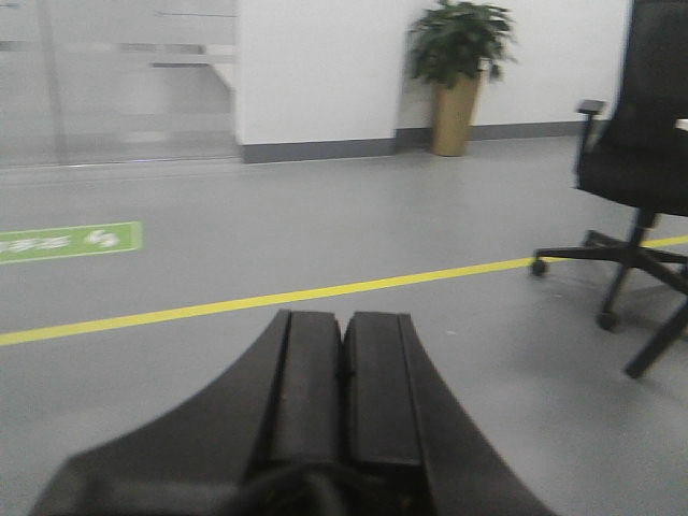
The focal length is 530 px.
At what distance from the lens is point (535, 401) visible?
4.580 feet

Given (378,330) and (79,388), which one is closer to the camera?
(378,330)

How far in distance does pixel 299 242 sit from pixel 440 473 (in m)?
2.112

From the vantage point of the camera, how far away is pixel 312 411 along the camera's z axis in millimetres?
95

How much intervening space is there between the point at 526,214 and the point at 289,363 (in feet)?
8.796

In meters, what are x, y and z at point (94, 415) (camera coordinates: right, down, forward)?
(-0.562, 0.431, 1.260)

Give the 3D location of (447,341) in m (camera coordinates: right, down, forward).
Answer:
(0.352, 0.330, 1.619)

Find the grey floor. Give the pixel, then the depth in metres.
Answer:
[214, 248], 2.092 metres

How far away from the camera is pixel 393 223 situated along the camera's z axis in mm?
2423

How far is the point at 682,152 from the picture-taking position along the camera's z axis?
5.878 ft

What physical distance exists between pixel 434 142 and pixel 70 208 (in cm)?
221.4

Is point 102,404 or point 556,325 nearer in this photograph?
point 102,404

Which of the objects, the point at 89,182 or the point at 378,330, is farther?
the point at 89,182

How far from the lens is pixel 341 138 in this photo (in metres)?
3.262

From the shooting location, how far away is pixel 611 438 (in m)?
1.296

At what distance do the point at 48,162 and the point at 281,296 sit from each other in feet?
5.687

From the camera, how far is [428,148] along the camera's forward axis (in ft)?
11.978

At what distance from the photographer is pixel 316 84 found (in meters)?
3.087
